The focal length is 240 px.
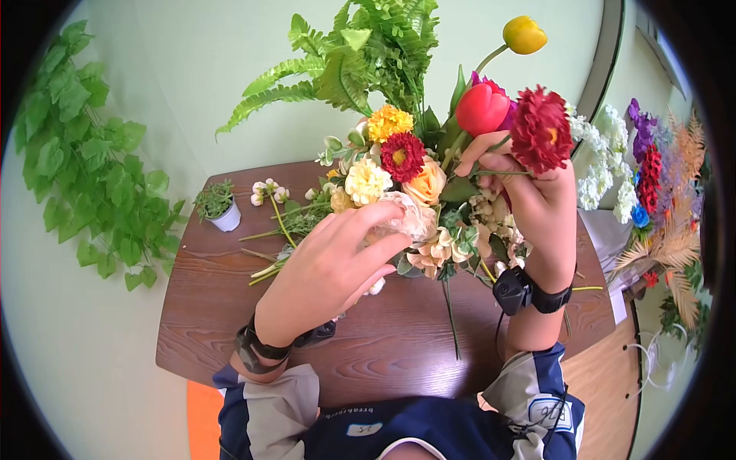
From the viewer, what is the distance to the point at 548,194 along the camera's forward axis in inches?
4.68

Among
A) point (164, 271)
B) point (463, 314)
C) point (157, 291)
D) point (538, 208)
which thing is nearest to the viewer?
point (538, 208)

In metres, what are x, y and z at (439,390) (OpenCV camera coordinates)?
(0.139, 0.268, 0.324)

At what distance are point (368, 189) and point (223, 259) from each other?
1.451 feet

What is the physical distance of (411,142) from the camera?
183mm

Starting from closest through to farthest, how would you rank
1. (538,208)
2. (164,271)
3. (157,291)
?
1. (538,208)
2. (164,271)
3. (157,291)

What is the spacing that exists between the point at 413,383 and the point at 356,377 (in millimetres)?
98

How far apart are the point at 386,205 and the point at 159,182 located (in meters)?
0.631

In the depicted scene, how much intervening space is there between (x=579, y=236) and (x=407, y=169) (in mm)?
641

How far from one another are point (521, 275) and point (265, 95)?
0.302 m

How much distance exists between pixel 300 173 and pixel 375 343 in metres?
0.467

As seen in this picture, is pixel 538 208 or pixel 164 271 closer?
pixel 538 208

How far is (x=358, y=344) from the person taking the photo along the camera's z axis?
37.5 cm

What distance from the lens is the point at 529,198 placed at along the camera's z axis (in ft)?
0.427

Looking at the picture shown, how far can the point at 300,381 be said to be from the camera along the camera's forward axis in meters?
0.294

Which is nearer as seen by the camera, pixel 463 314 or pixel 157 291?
pixel 463 314

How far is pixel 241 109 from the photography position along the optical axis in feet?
0.539

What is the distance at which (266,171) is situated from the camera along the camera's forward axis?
0.633 m

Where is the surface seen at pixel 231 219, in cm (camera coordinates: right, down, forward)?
(-30.1, -3.6, 50.2)

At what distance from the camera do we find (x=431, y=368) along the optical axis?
0.346m

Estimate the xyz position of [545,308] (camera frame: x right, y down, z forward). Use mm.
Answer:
(189, 74, 175)

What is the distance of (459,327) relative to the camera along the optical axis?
0.376 meters
